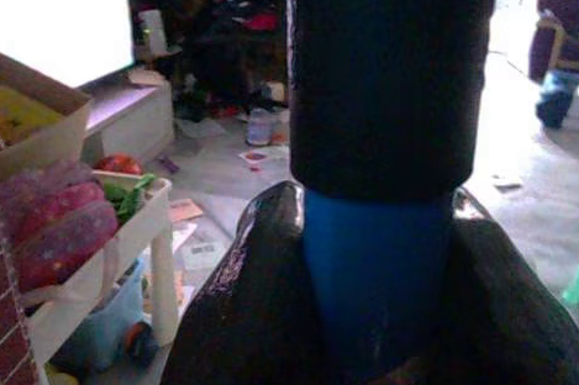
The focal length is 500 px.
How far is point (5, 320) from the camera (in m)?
0.544
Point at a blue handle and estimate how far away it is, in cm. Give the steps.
Position in the image: (378, 278)
Endpoints: (314, 287), (437, 294)
Size in pixels = sqrt((437 - 314)**2 + (294 - 287)**2) = 123 px
Real size ~ 1.6 cm
Distance from the camera = focal length * real size / size in pixels = 500 * 1.6 / 123 = 6.5 cm
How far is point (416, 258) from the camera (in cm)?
6.3
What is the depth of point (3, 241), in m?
0.529
